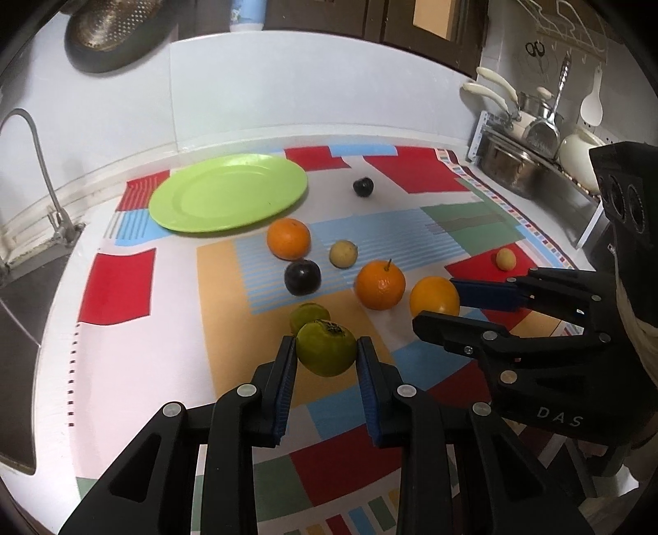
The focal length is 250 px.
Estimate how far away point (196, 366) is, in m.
0.158
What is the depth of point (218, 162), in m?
0.359
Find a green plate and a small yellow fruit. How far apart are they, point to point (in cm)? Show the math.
Green plate: at (229, 192), depth ≈ 31.6 cm
Small yellow fruit: at (344, 253), depth ≈ 22.4 cm
Gap in the image plane ≈ 17.8 cm
Depth gap = 31.6 - 22.4 = 9.2 cm
Straight-line distance = √(gap in the image plane² + depth gap²) = √(17.8² + 9.2²) = 20.0 cm
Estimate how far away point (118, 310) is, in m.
0.174
